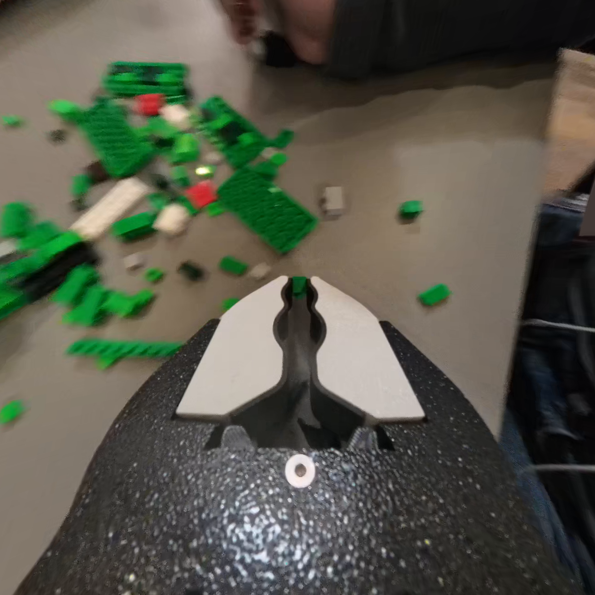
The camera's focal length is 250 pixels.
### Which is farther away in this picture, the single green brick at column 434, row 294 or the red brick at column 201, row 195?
red brick

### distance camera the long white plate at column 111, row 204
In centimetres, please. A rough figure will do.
17

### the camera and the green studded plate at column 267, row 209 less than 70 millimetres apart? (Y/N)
N

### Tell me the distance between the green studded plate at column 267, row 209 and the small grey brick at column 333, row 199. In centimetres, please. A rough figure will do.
4

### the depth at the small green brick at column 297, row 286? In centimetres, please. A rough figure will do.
15

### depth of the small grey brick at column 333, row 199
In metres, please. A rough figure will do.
0.16

